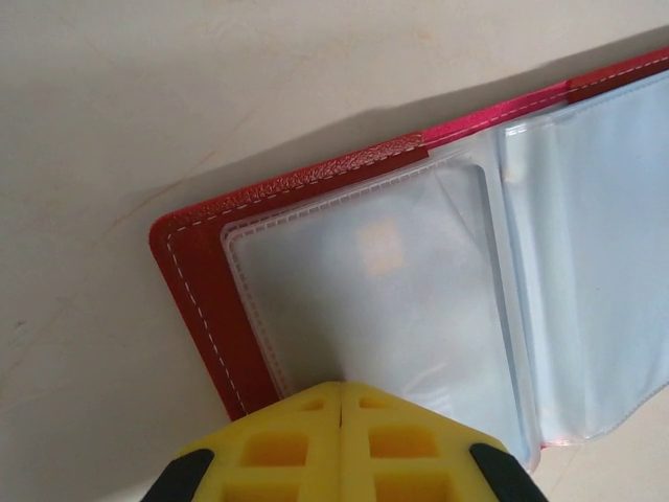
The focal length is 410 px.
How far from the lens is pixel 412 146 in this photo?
0.303 feet

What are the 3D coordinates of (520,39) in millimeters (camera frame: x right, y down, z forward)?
(45, -51, 99)

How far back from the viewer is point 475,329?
0.359 ft

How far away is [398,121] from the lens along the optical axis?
9.3cm

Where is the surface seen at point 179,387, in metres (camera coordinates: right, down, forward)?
(-0.034, 0.030, 0.089)

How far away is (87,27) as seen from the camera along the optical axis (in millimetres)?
72

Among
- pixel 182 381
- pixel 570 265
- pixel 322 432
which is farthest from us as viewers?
pixel 570 265

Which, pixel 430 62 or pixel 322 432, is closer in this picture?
pixel 322 432

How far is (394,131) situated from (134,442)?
0.089m

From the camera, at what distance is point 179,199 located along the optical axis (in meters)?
0.082

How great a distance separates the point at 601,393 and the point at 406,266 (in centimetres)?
8.8

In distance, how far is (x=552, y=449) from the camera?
13.0 cm

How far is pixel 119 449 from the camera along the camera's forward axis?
87 millimetres

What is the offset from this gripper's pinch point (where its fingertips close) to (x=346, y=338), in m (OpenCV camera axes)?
(0.001, -0.014, 0.002)

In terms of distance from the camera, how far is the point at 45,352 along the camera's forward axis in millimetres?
79

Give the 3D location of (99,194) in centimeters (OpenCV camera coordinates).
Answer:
(-4.4, -1.1, 7.7)

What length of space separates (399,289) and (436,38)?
58mm

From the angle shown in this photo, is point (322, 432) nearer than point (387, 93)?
Yes

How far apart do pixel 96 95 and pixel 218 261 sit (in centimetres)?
3.7

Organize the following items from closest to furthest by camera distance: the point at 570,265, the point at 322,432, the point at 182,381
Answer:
the point at 322,432 < the point at 182,381 < the point at 570,265

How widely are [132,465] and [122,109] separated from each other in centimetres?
7.4

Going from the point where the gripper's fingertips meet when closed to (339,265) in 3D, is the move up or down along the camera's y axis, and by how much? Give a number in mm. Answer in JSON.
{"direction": "up", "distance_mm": 32}

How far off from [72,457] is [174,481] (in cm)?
4.5

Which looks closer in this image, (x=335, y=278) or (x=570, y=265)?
(x=335, y=278)

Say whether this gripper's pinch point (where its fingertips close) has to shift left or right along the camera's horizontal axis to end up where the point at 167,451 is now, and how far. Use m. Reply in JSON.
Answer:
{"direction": "left", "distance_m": 0.039}

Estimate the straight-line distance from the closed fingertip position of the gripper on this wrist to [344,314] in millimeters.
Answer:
20

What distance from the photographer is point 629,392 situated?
13.6 centimetres
